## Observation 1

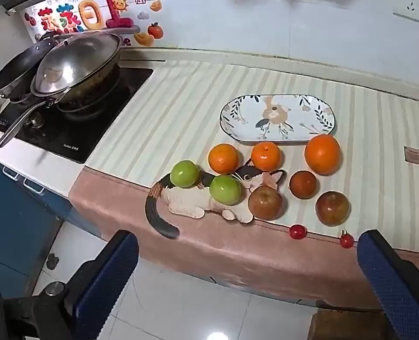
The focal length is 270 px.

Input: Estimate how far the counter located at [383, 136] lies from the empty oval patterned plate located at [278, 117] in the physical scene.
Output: Measured point to point, the empty oval patterned plate located at [278, 117] and the counter located at [383, 136] are 0.279 m apart.
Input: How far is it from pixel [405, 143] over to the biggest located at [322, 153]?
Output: The segment joining pixel [405, 143] and the biggest located at [322, 153] has a length of 0.272 m.
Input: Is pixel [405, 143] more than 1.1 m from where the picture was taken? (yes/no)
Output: No.
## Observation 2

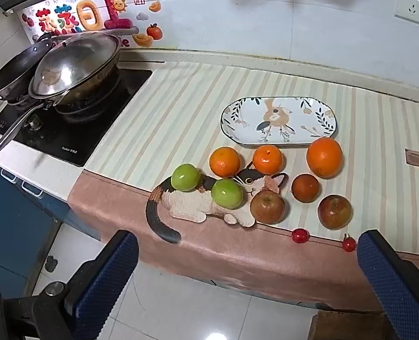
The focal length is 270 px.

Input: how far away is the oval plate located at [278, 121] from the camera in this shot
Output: The camera is separated from the oval plate located at [278, 121] by 0.633 m.
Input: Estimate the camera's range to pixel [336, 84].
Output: The estimated depth of pixel [336, 84] from the camera is 0.694 m.
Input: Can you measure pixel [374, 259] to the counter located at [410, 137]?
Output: The vector from pixel [374, 259] to the counter located at [410, 137] has a length of 0.658 m.
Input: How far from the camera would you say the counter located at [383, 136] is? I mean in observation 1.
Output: Measured from the camera, the counter located at [383, 136] is 0.564 m away.
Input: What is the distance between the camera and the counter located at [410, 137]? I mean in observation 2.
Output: The counter located at [410, 137] is at a depth of 0.550 m.
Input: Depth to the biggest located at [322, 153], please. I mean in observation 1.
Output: The depth of the biggest located at [322, 153] is 0.496 m.
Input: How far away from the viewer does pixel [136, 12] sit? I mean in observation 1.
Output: Looking through the camera, pixel [136, 12] is about 0.759 m away.
